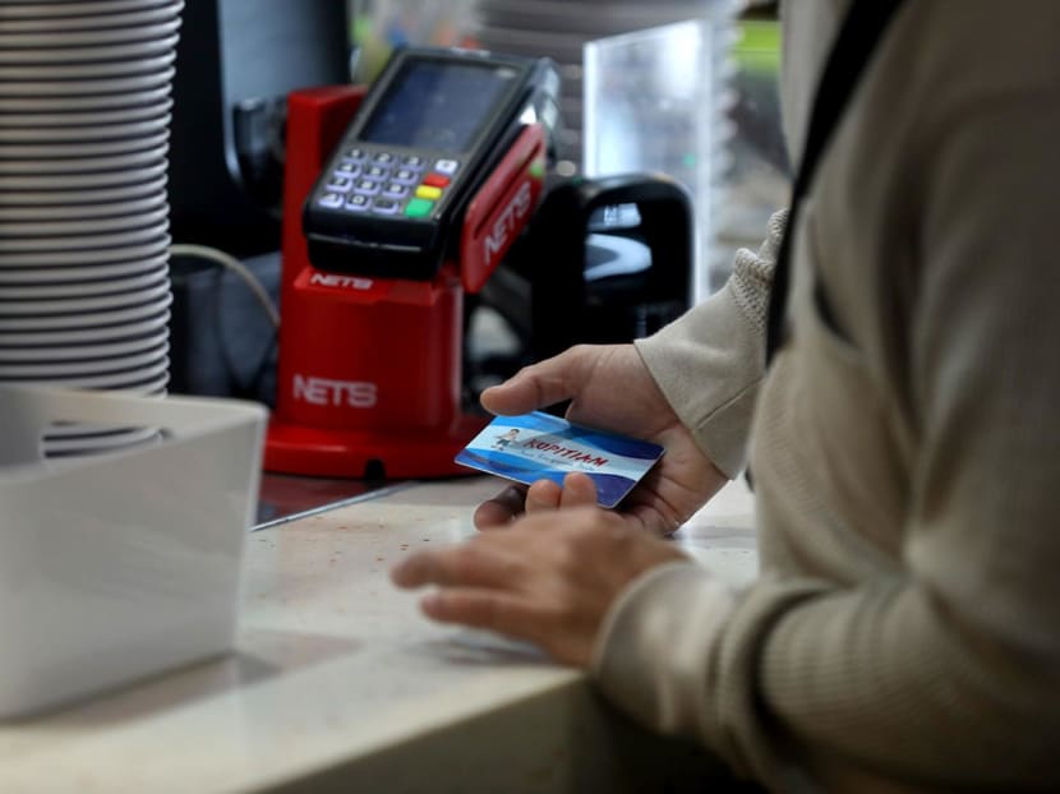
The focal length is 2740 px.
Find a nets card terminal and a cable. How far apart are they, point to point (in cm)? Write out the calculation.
Nets card terminal: at (420, 157), depth: about 148.6 cm
Cable: at (235, 269), depth: about 158.4 cm
Difference across the image: about 12.4 cm
Depth difference = 158.4 - 148.6 = 9.8 cm
Distance = sqrt(difference across the image^2 + depth difference^2) = sqrt(12.4^2 + 9.8^2) = 15.8 cm
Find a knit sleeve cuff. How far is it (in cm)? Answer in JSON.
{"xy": [663, 647], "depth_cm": 111.5}
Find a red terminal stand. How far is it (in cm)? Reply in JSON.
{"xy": [379, 323], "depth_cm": 149.6}
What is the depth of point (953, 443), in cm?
103.2
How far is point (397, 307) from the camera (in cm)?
148.9
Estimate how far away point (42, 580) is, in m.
1.105
